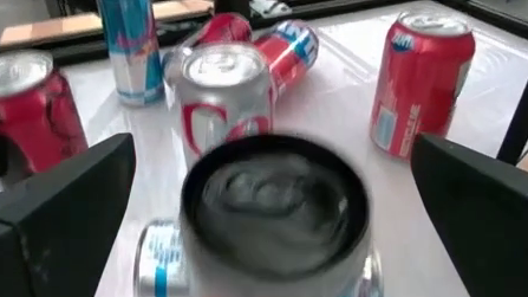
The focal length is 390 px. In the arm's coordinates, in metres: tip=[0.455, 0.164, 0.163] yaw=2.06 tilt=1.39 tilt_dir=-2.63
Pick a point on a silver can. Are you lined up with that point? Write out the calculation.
Silver can: pixel (275, 217)
Where the gripper would land if it went straight down: (277, 194)
Gap right in the picture ≈ -0.002 m
Gap up in the picture ≈ -0.007 m
Picture right, in the arm's axes = (cos(yaw), sin(yaw)) = (cos(2.06), sin(2.06)) = (-0.470, 0.883)
Picture up, in the arm's axes = (-sin(yaw), cos(yaw)) = (-0.883, -0.470)
Move = gap right × picture right + gap up × picture up = -0.002 × (-0.470, 0.883) + (-0.007) × (-0.883, -0.470) = (0.007, 0.002) m
Target = tip + move = (0.455, 0.164) + (0.007, 0.002) = (0.462, 0.166) m
Distance to move = √(0.007² + 0.002²) = 0.007 m
Lined up (within 0.02 m)? 0.007 < 0.02, so yes
